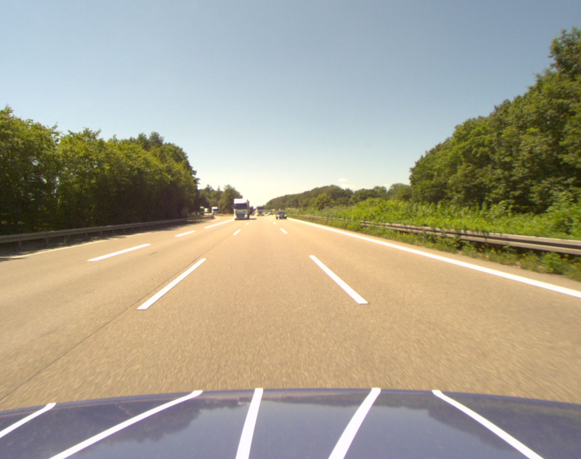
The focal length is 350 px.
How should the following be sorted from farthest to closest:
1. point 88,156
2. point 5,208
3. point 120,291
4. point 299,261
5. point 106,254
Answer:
1. point 88,156
2. point 5,208
3. point 106,254
4. point 299,261
5. point 120,291

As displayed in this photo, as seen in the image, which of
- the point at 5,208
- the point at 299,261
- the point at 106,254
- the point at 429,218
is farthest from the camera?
the point at 5,208

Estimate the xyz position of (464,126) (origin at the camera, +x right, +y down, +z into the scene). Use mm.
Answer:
(27538, -16574, 57937)

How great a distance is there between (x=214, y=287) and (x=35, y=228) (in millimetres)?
17601

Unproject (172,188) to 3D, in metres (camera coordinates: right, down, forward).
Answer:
(-16.67, -5.77, 46.62)

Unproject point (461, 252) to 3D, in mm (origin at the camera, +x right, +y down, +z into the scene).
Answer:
(5793, 780, 12632)

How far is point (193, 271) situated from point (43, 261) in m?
7.15

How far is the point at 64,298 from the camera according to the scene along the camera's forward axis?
6.65 m

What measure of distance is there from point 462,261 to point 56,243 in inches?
820

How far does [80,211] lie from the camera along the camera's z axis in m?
24.5

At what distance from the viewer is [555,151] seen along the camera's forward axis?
45426mm

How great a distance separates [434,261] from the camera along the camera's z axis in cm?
1084

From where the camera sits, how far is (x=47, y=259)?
12.6 m

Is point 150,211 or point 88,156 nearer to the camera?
point 88,156

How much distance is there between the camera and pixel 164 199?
44757 mm

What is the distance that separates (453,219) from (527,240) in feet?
18.5

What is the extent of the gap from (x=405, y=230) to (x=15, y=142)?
1969 centimetres

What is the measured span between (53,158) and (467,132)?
57.2 metres

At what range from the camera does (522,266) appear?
368 inches

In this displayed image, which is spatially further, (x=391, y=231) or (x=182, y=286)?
(x=391, y=231)

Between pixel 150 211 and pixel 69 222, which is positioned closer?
pixel 69 222

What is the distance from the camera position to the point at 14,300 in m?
6.54

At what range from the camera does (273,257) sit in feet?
39.8
